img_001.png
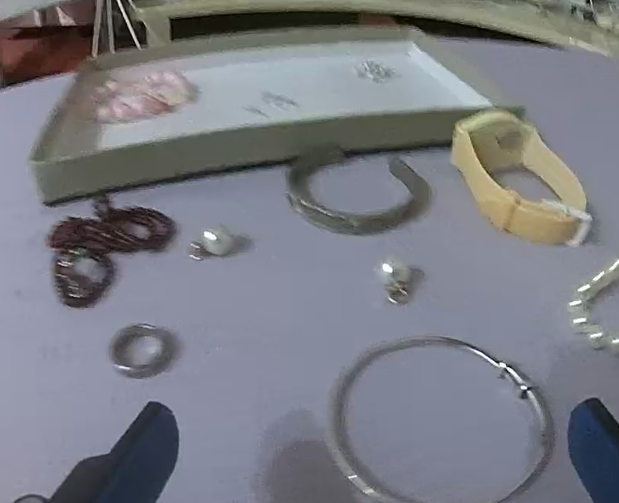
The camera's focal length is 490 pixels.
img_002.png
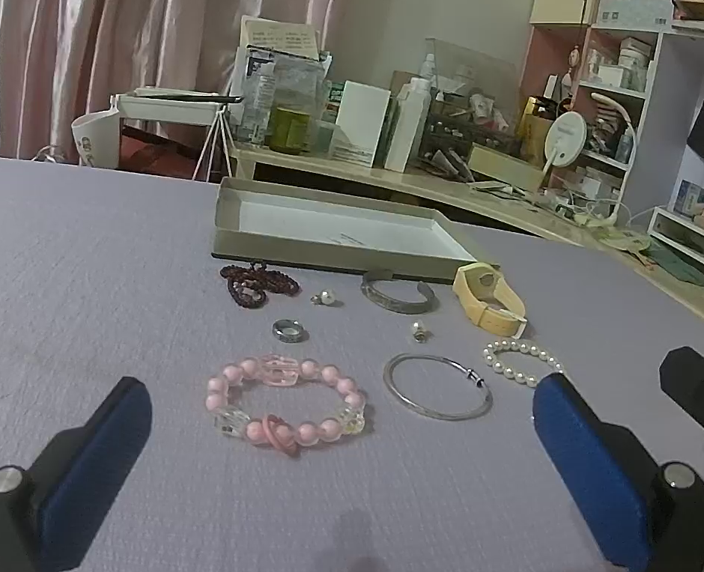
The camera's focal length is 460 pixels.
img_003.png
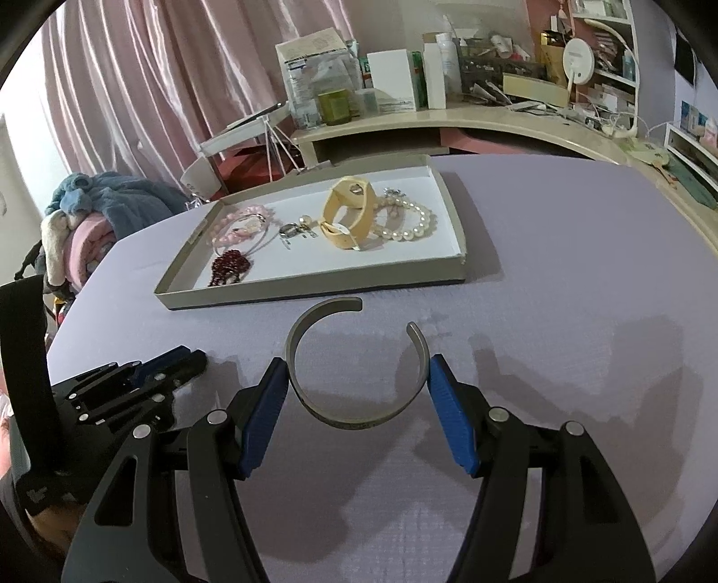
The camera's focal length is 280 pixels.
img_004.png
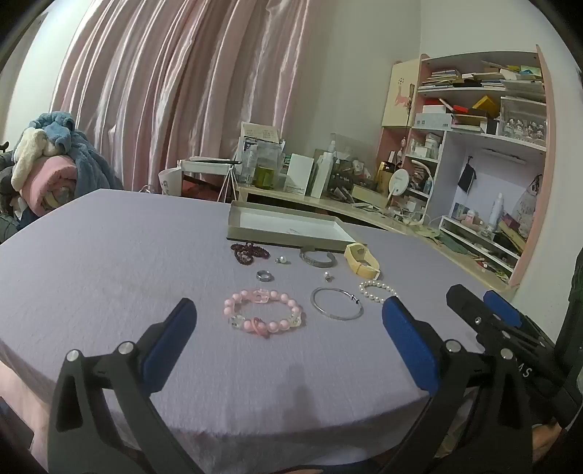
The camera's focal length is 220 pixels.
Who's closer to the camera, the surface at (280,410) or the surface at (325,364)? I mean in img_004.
the surface at (280,410)
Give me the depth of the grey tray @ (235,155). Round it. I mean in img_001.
approximately 25 cm
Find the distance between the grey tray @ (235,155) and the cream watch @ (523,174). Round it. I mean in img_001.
approximately 17 cm
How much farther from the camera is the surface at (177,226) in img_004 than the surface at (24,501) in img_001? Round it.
34 cm
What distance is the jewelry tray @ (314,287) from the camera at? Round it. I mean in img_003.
approximately 21 cm
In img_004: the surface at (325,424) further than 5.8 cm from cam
yes
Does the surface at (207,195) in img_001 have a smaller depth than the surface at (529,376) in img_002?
yes
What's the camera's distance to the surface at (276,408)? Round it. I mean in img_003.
approximately 10 cm
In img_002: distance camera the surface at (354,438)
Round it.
approximately 24 cm
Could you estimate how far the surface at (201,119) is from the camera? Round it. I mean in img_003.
approximately 80 cm
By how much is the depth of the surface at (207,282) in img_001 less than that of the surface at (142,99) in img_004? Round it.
66 cm
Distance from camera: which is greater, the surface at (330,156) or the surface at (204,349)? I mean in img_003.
the surface at (330,156)
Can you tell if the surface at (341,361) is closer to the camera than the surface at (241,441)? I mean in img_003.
no
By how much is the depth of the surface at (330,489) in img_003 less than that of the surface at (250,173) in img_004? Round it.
82 cm
